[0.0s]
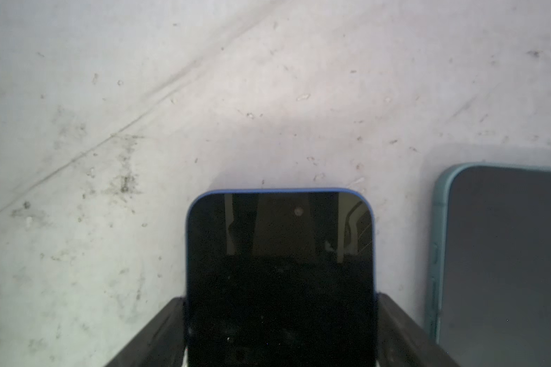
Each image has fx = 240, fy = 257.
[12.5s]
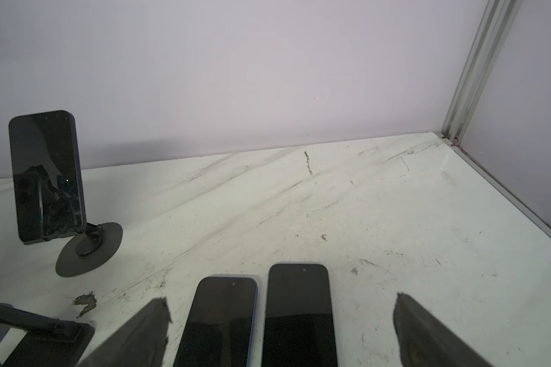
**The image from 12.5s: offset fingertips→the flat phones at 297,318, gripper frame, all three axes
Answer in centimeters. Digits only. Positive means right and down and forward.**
[+2.3, +14.6, +9.1]

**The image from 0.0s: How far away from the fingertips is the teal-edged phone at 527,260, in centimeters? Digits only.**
9.6

